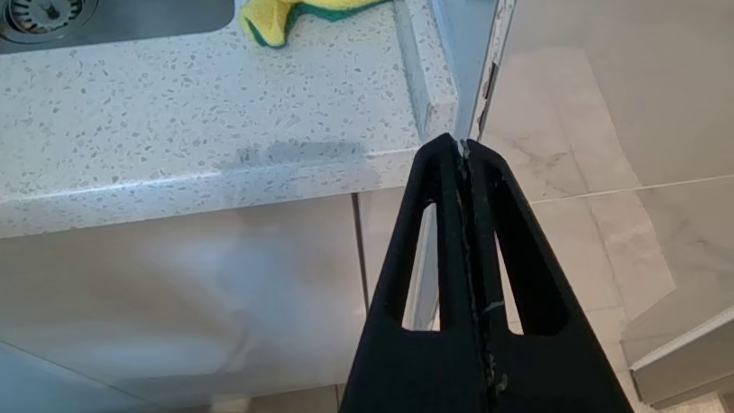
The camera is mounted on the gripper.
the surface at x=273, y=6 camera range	34.2 cm
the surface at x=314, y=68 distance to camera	35.0 cm
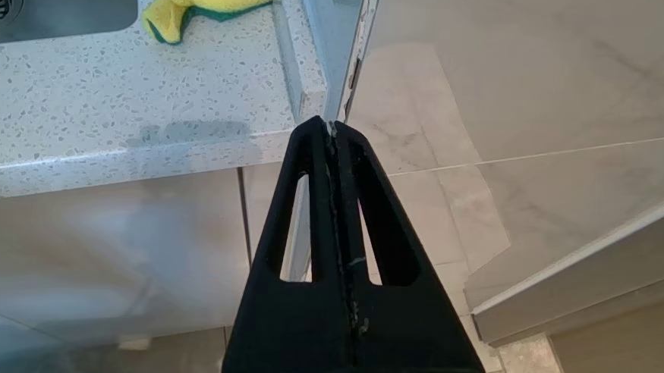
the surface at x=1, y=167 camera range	28.3 cm
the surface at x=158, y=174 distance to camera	31.9 cm
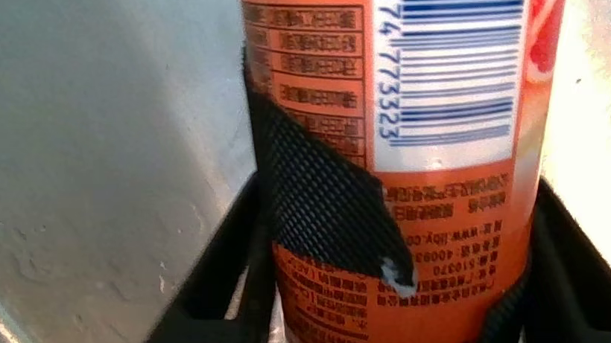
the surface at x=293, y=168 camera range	8.1 cm
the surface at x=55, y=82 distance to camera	12.2 cm
